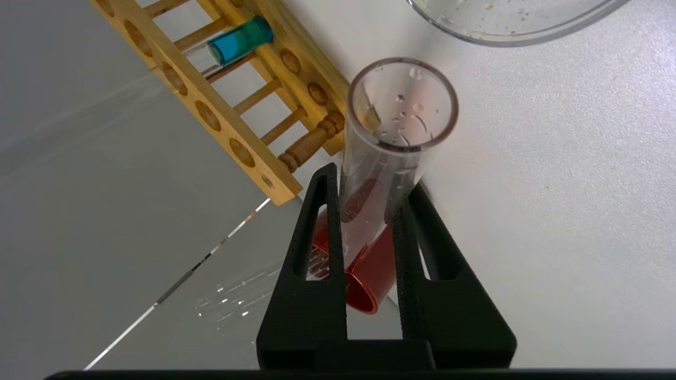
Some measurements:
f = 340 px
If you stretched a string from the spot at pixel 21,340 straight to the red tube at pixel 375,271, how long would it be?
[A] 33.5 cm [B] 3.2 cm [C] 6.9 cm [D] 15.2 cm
[A]
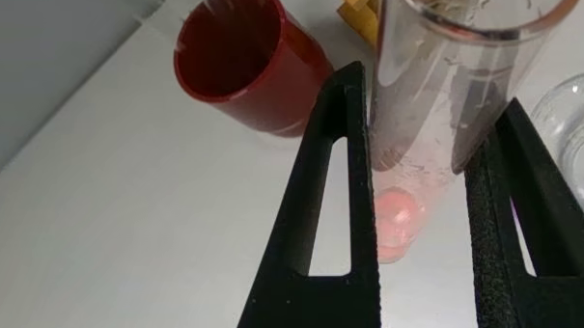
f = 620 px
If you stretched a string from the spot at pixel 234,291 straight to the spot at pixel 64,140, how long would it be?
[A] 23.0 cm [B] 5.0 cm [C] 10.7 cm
[A]
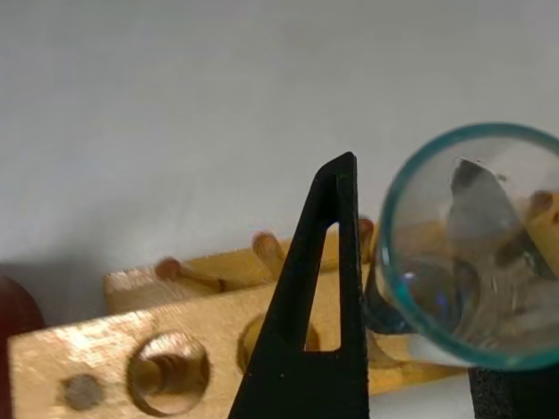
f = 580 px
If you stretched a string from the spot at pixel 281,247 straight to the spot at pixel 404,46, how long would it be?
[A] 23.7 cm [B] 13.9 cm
[B]
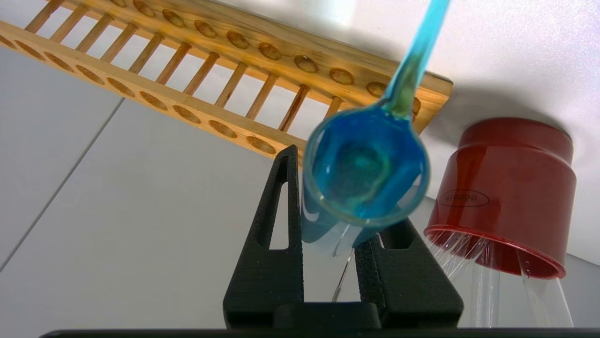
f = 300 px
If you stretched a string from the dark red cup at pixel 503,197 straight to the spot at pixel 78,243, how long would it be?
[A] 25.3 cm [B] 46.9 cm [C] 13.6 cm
[B]
